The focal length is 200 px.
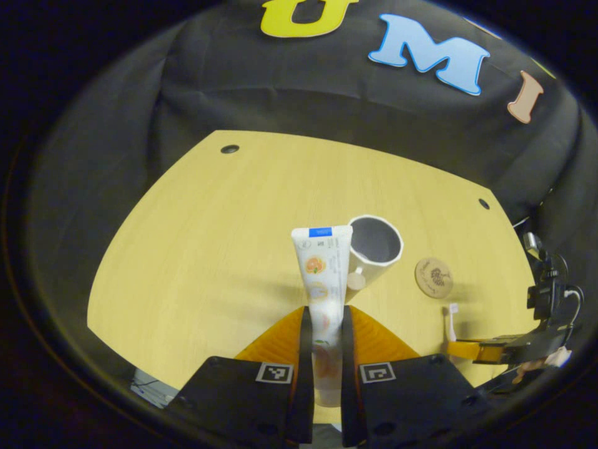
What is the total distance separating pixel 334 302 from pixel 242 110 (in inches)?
35.05

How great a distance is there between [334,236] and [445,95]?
78.2 cm

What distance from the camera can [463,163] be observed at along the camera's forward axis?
1.899 ft

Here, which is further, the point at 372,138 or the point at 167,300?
the point at 372,138

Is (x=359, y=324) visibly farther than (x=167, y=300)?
No

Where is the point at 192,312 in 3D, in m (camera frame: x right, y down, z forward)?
(-0.167, 0.148, 0.241)

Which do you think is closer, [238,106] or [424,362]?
[424,362]

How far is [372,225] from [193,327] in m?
0.312

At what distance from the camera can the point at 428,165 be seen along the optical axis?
646 millimetres

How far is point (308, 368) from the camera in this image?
0.069m

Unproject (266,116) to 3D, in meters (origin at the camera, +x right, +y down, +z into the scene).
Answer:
(-0.154, -0.508, 0.712)

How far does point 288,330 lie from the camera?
110 mm

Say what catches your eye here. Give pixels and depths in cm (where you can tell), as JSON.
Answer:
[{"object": "round cork coaster", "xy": [433, 277]}, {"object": "white toothpaste tube", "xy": [322, 274], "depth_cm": 11.2}, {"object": "toothbrush", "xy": [452, 310], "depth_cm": 23.8}, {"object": "yellow wooden desk", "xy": [208, 262], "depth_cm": 30.5}, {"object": "white cup", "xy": [375, 249]}]

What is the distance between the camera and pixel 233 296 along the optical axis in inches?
10.62

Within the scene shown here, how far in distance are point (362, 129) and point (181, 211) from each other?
686 mm

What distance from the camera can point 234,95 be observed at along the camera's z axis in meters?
0.644

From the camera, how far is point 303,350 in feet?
0.283

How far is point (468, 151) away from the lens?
1.739 ft
